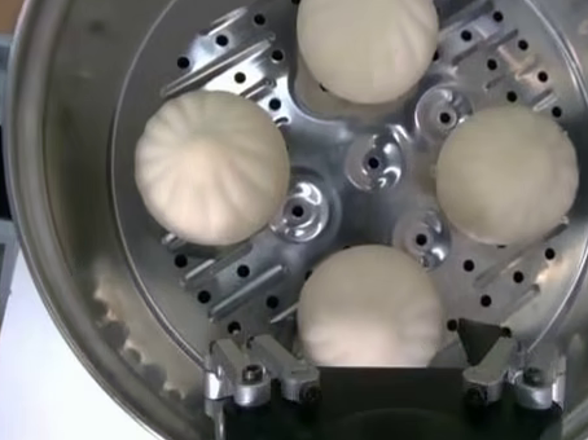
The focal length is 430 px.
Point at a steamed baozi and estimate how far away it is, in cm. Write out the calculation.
Position in the image: (369, 306)
Edges: (301, 306), (442, 306)
Size in pixels = 442 - 301 = 141 px
Real size ≈ 7.8 cm
Depth = focal length · real size / size in pixels = 430 · 7.8 / 141 = 23.8 cm
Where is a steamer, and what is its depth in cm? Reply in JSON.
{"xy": [83, 311], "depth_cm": 16.0}
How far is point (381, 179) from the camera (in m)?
0.243
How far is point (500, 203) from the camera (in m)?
0.213
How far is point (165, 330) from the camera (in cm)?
21.9
